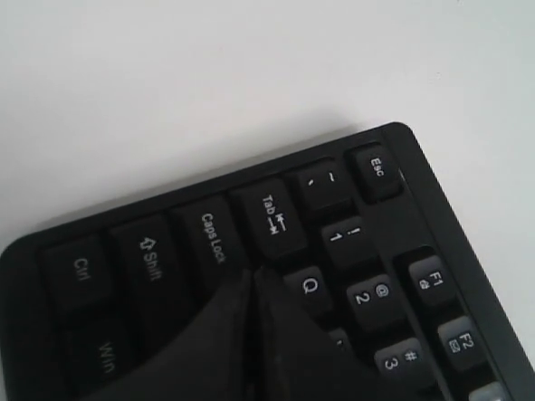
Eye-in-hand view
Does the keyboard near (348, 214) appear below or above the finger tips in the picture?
above

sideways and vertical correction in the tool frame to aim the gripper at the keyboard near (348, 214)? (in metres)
0.030 m to the right and 0.021 m up

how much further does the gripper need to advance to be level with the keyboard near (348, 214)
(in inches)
1.0 in

